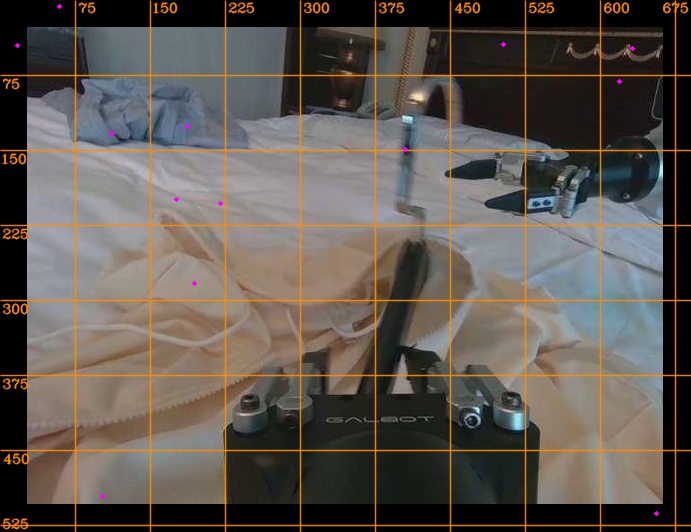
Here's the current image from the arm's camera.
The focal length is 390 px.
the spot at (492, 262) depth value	0.57 meters
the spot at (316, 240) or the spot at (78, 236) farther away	the spot at (316, 240)
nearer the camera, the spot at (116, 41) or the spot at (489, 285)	the spot at (489, 285)
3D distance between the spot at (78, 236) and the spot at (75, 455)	0.31 meters
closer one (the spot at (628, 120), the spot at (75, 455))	the spot at (75, 455)
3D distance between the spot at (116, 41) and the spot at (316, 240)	3.17 meters
